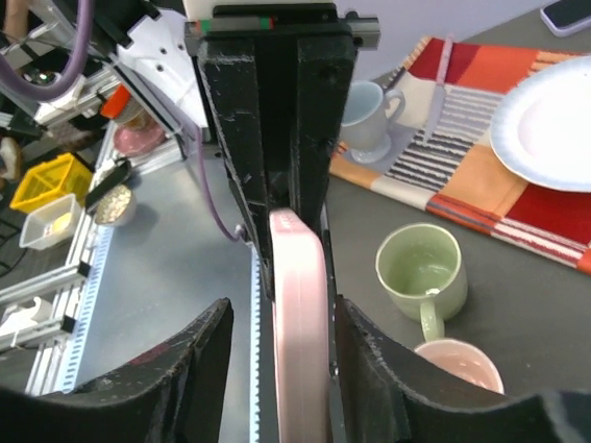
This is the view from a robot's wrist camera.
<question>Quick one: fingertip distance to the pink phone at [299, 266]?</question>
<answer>Approximately 5.9 cm.</answer>
